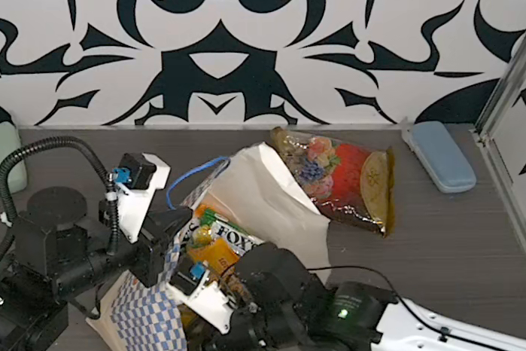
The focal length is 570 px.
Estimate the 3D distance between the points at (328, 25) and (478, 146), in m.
0.448
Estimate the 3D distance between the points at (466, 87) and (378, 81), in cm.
18.3
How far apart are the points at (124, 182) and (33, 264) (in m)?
0.123
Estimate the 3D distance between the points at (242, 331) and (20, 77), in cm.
78.2
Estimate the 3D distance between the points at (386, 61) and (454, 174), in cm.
26.4
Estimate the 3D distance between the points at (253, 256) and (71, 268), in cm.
19.1
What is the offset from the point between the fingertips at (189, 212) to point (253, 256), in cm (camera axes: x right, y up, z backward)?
7.0, -4.2, 9.4
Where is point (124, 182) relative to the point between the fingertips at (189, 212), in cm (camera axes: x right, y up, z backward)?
-6.6, 3.6, 11.4
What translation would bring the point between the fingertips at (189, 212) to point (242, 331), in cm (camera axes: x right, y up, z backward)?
6.2, -13.4, 5.1
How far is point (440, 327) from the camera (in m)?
0.522
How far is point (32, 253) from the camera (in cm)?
52.9
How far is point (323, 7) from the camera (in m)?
1.068
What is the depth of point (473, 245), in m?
1.099
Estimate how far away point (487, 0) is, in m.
1.050
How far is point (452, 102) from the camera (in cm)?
122.7
